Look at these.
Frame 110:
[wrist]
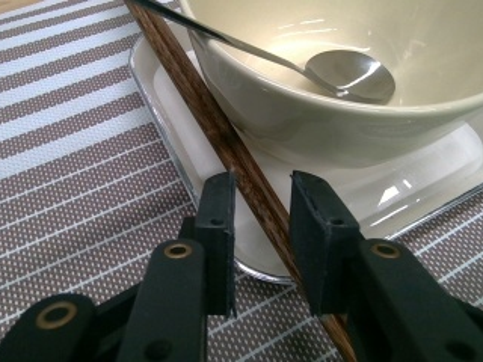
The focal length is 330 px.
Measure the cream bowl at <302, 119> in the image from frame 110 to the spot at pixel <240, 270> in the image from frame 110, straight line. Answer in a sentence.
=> Going straight from the cream bowl at <302, 119> in the image from frame 110 to the spot at pixel <240, 270> in the image from frame 110 covers 0.07 m.
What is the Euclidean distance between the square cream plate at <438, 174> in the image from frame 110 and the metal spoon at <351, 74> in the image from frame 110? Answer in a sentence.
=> From the square cream plate at <438, 174> in the image from frame 110 to the metal spoon at <351, 74> in the image from frame 110 it is 0.06 m.
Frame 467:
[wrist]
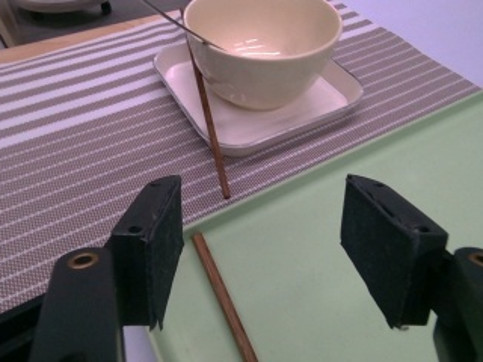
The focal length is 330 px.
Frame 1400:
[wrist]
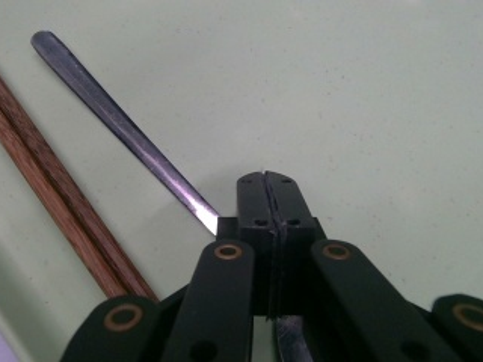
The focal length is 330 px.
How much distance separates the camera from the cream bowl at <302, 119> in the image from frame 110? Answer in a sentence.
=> Relative to the camera, the cream bowl at <302, 119> in the image from frame 110 sits at a depth of 0.09 m.
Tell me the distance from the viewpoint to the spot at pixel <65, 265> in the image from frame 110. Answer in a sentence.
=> The distance between the lens and the spot at pixel <65, 265> in the image from frame 110 is 0.13 m.
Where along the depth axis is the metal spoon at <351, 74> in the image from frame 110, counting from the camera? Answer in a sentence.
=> The camera is separated from the metal spoon at <351, 74> in the image from frame 110 by 0.16 m.
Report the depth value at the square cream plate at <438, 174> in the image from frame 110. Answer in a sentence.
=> The square cream plate at <438, 174> in the image from frame 110 sits 0.15 m from the camera.
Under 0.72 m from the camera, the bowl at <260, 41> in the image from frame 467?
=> Yes
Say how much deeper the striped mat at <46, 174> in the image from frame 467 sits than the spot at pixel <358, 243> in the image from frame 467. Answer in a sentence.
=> Relative to the camera, the striped mat at <46, 174> in the image from frame 467 is deeper than the spot at pixel <358, 243> in the image from frame 467 by 0.14 m.
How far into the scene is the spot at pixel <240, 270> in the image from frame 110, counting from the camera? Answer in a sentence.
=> The picture puts the spot at pixel <240, 270> in the image from frame 110 at a depth of 0.13 m.
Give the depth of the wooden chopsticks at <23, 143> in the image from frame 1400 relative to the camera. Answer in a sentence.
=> Looking through the camera, the wooden chopsticks at <23, 143> in the image from frame 1400 is about 0.11 m away.
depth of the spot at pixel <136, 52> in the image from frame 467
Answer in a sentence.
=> The spot at pixel <136, 52> in the image from frame 467 has a depth from the camera of 0.33 m.
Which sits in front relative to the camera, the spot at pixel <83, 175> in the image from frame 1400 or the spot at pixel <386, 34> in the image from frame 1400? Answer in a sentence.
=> Measured from the camera, the closer of the spot at pixel <83, 175> in the image from frame 1400 and the spot at pixel <386, 34> in the image from frame 1400 is the spot at pixel <83, 175> in the image from frame 1400.
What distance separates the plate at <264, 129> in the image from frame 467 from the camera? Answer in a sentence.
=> The plate at <264, 129> in the image from frame 467 sits 0.27 m from the camera.
